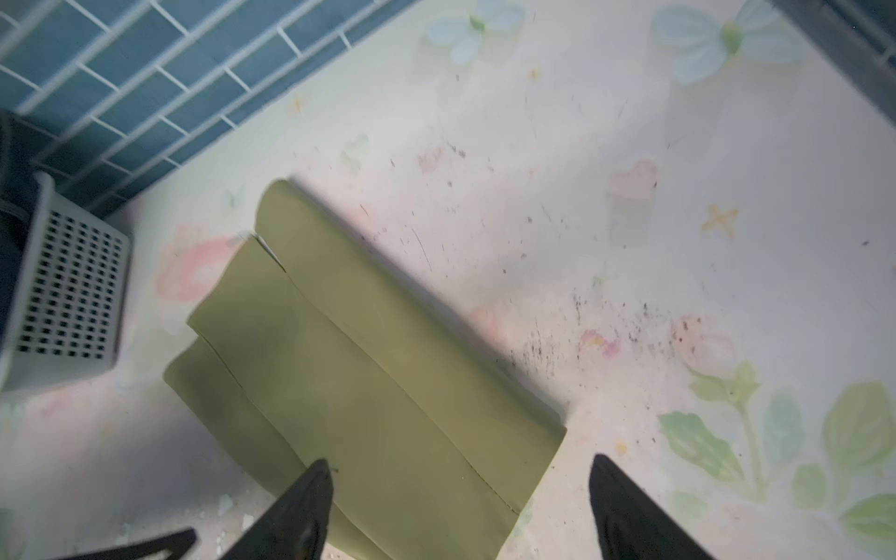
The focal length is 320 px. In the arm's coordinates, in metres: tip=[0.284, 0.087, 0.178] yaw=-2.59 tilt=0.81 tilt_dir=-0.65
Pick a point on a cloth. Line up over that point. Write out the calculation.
Cloth: at (325, 368)
Where the gripper would land: (528, 421)
Error right in the image: about -0.200 m
Error up in the image: about 0.042 m
Image right, in the arm's axes = (cos(yaw), sin(yaw)) = (cos(-2.59), sin(-2.59)) = (-0.852, -0.524)
Image up, in the arm's axes = (-sin(yaw), cos(yaw)) = (0.524, -0.852)
Move = error right * image right + error up * image up = -0.200 * (-0.852, -0.524) + 0.042 * (0.524, -0.852) = (0.192, 0.069) m
New position = tip + move = (0.284, 0.087) + (0.192, 0.069) = (0.476, 0.156) m
Length of the move = sqrt(0.192^2 + 0.069^2) = 0.204 m
Lined up to begin with (within 0.02 m)? 0.204 >= 0.02, so no
